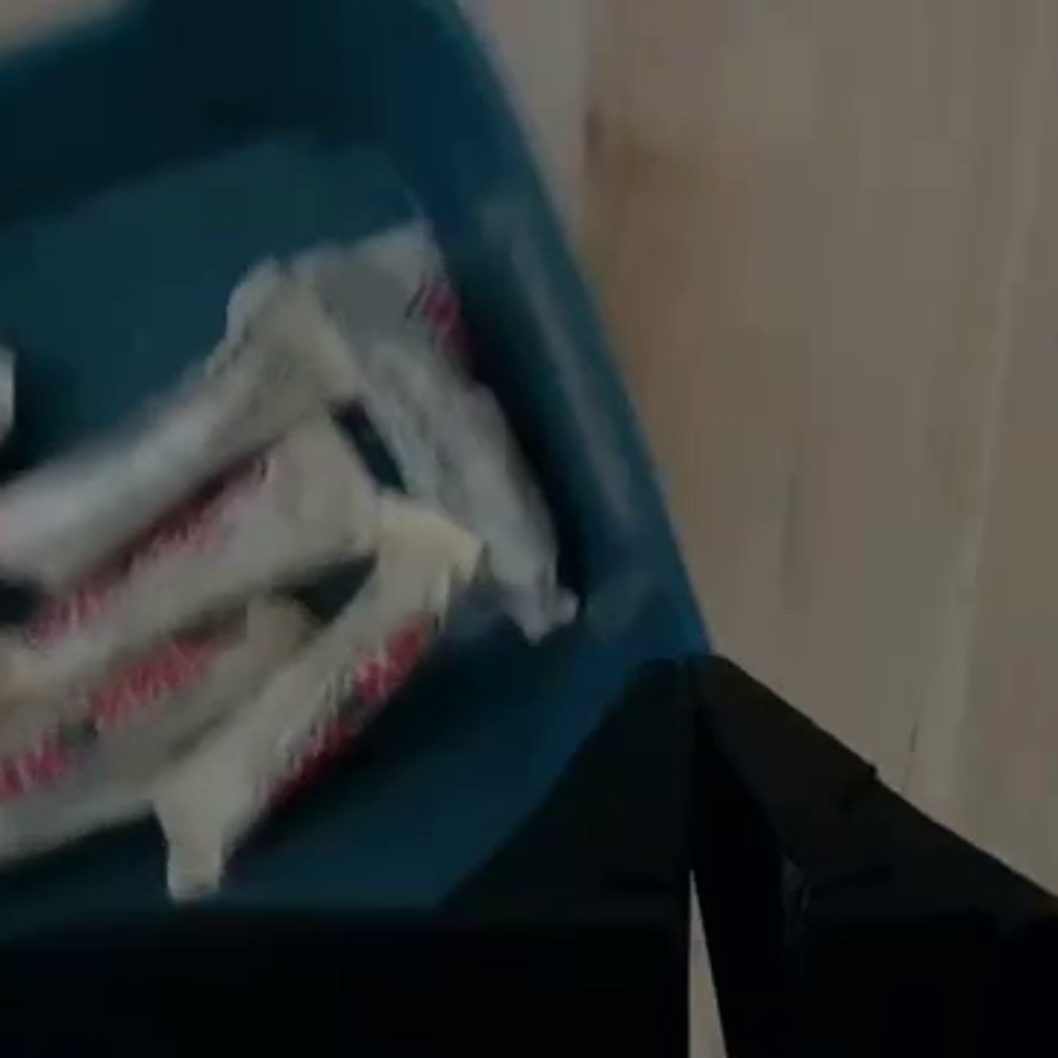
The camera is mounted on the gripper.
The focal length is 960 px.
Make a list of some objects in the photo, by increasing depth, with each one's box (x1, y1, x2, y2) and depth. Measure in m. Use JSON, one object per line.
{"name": "white wrapped candy bar", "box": [294, 223, 576, 641], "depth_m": 0.177}
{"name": "white wrapped candy bar", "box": [153, 500, 482, 899], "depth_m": 0.182}

